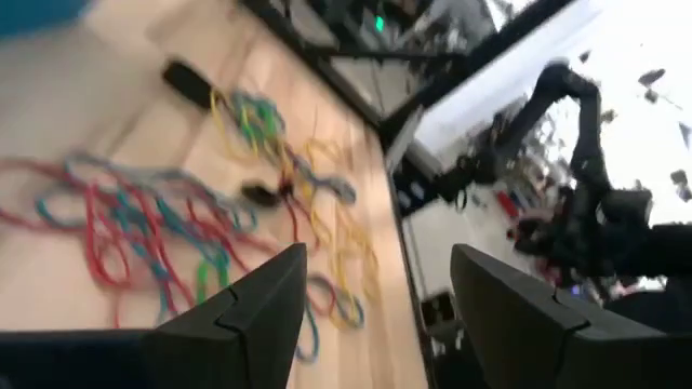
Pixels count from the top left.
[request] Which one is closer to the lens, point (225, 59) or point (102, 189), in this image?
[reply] Point (102, 189)
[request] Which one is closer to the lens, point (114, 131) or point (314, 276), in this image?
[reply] Point (114, 131)
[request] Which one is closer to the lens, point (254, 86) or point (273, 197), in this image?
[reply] Point (273, 197)
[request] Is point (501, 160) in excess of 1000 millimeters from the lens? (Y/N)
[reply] N
